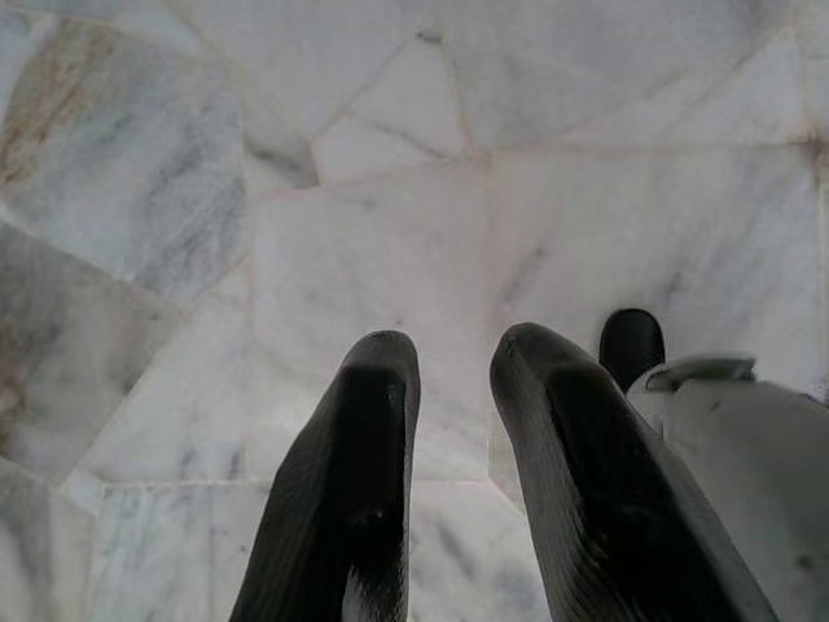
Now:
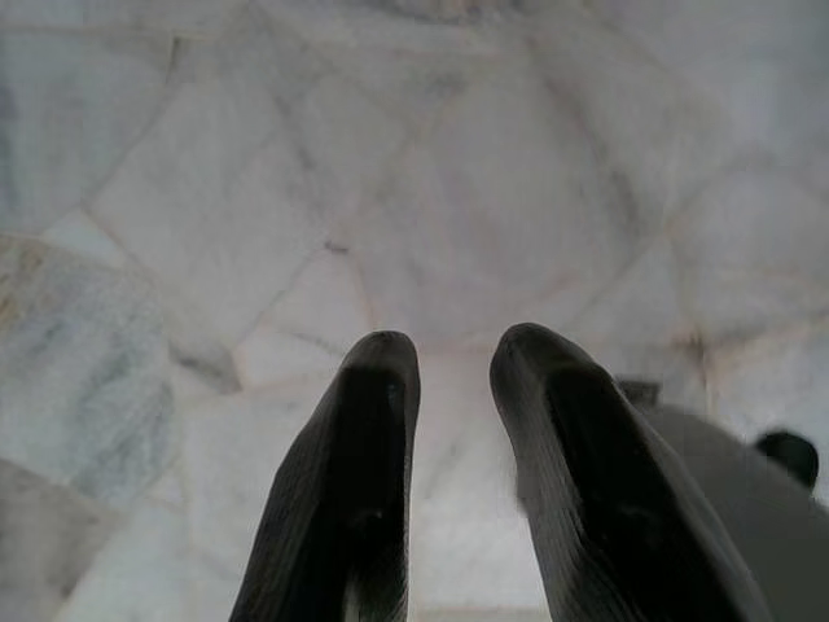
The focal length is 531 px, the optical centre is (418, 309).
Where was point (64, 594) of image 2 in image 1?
[124, 389]
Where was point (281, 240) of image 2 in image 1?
[371, 28]
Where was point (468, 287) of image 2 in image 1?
[568, 80]
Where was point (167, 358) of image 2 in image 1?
[242, 151]
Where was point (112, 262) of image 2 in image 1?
[187, 52]
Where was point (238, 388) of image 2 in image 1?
[316, 182]
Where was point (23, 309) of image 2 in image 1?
[92, 100]
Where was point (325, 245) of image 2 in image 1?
[417, 35]
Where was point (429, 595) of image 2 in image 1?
hidden
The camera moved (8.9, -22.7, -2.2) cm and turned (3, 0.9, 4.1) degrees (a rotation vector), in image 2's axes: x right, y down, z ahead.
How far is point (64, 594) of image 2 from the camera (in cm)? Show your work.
Same point in image 1: (124, 389)
Lens distortion: small
With the camera's turn undone = (124, 389) rotated by (-3, -0.9, -4.1) degrees = (117, 440)
Disparity in y = 440 − 594 = -154 px
Pixels from centre = 440 − 309 = 131 px
Depth = (focal length × move down − pixels from centre × move ahead) / disparity = (531 × (-22.7) − 131 × (-2.2)) / (-154) = (-12053.7 − (-288.2)) / (-154) = -11765.5 / (-154) = 76.4 cm
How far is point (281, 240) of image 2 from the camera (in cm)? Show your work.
Same point in image 1: (371, 28)
Lens distortion: small
With the camera's turn undone = (371, 28) rotated by (-3, -0.9, -4.1) degrees = (345, 66)
Disparity in y = 66 − 240 = -174 px
Pixels from centre = 66 − 309 = -243 px
Depth = (focal length × move down − pixels from centre × move ahead) / disparity = (531 × (-22.7) − (-243) × (-2.2)) / (-174) = (-12053.7 − 534.6) / (-174) = -12588.3 / (-174) = 72.3 cm
